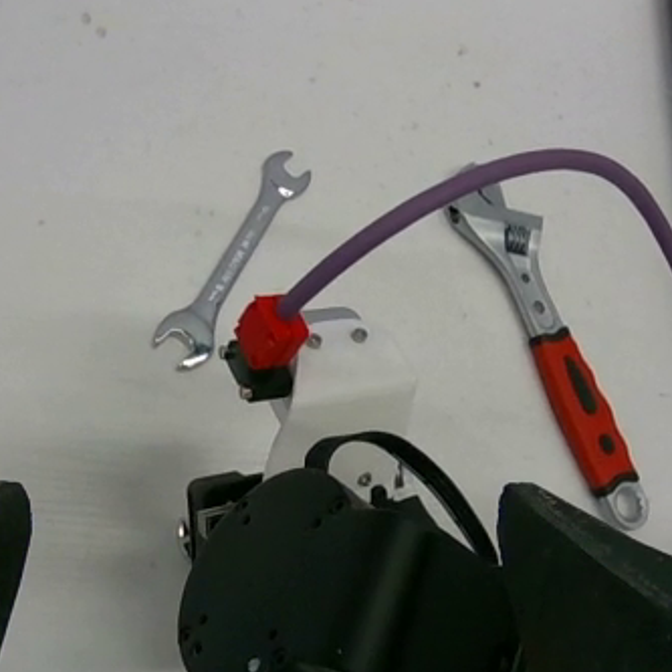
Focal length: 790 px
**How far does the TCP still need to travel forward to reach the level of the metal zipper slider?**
I can't answer that: there isn't a metal zipper slider in the photo.

